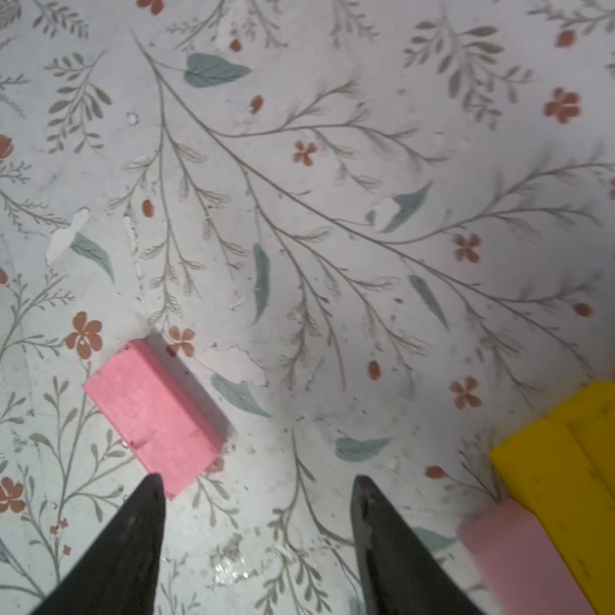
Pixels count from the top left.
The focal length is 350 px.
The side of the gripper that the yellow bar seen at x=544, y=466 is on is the right.
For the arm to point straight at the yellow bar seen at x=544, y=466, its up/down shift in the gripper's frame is 3.1 cm down.
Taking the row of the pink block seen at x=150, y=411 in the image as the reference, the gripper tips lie below it.
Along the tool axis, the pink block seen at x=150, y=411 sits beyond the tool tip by 4.9 cm.
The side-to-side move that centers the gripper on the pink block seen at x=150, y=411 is 4.6 cm left.
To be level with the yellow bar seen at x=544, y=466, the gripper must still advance 3.7 cm.
